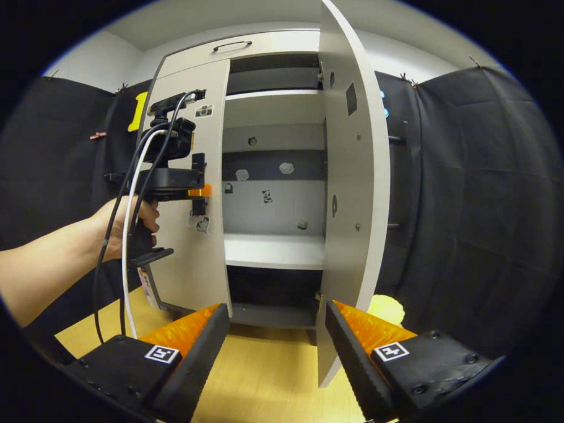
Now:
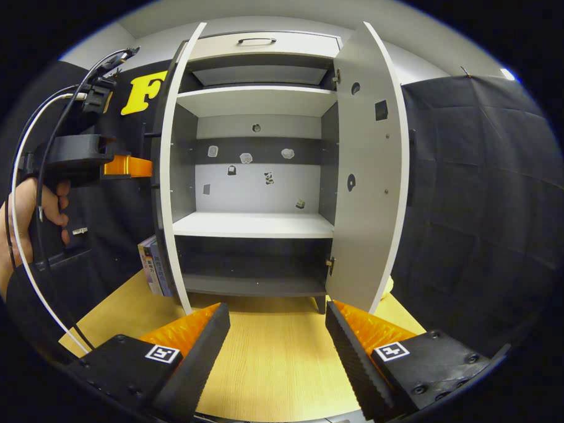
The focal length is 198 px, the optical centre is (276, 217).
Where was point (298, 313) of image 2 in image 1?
[287, 344]
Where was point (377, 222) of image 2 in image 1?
[349, 267]
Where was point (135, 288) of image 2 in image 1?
[136, 300]
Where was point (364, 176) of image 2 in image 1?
[343, 198]
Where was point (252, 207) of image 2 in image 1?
[250, 227]
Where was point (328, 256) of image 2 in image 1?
[319, 287]
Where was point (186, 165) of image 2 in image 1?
hidden
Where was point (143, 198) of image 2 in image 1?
hidden
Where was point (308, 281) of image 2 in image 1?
[300, 313]
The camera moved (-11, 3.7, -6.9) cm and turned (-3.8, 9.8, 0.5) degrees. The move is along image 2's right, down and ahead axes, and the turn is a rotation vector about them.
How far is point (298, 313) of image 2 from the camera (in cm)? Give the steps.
Same point in image 1: (287, 344)
Lens distortion: too large to triangulate
Depth ≈ 53.1 cm
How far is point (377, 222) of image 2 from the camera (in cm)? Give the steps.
Same point in image 1: (349, 267)
Lens distortion: too large to triangulate
Depth ≈ 26.9 cm
